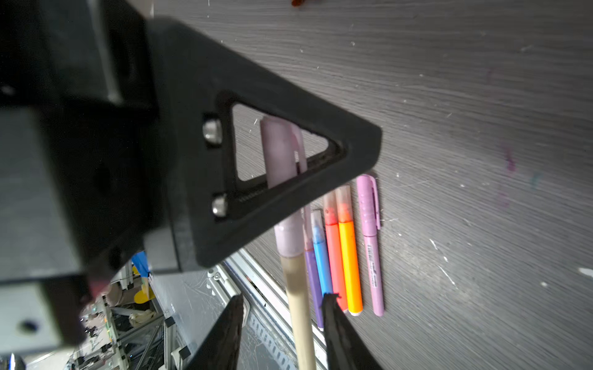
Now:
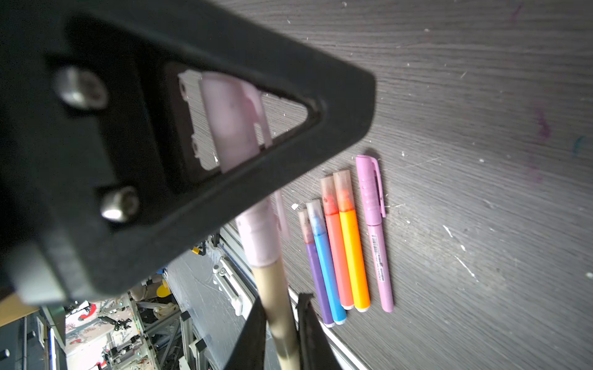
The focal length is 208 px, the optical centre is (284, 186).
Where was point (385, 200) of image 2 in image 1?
[380, 215]
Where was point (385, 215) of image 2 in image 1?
[380, 227]
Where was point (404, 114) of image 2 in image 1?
[399, 141]
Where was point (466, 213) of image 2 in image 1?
[448, 229]
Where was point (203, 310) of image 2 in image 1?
[190, 316]
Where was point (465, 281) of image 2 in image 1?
[447, 288]
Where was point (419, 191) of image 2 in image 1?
[410, 208]
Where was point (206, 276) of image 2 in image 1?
[197, 280]
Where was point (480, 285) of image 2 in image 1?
[459, 292]
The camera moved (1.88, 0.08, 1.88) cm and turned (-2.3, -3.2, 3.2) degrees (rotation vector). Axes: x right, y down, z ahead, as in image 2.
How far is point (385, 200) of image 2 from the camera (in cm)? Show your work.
Same point in image 1: (380, 215)
Lens distortion: small
Corrected for the turn = (380, 215) rotated by (2.3, 3.2, -3.2) degrees = (395, 201)
Parallax in x = 395 - 385 = 10 px
Pixels from centre = 395 - 284 = 111 px
Depth = (focal length * move right - pixels from centre * move ahead) / parallax = (208 * 1.88 - 111 * 1.88) / 10 = (391.04 - 208.68) / 10 = 182.36 / 10 = 18.2 cm
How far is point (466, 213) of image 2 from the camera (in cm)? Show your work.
Same point in image 1: (448, 229)
Lens distortion: small
Corrected for the turn = (448, 229) rotated by (2.3, 3.2, -3.2) degrees = (469, 212)
Parallax in x = 469 - 466 = 3 px, too small to triangulate
Estimated depth ≈ 14.2 cm
